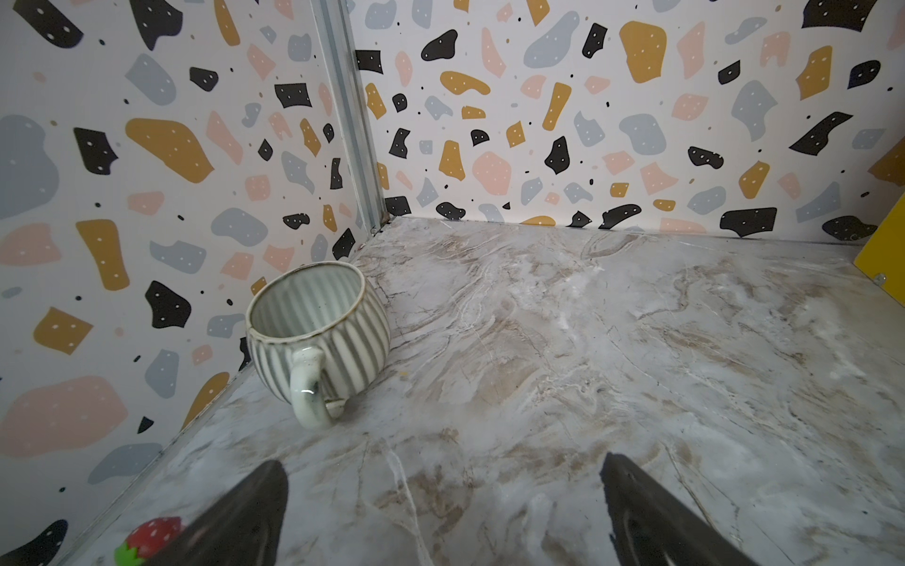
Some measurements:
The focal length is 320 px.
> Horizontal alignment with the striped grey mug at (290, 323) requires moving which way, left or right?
left
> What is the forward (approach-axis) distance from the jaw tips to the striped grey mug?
about 167 millimetres
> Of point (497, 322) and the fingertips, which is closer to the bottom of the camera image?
the fingertips
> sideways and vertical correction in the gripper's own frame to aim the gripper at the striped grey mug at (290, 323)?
127 millimetres left, 47 millimetres down
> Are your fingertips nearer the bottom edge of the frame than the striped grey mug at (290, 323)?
yes
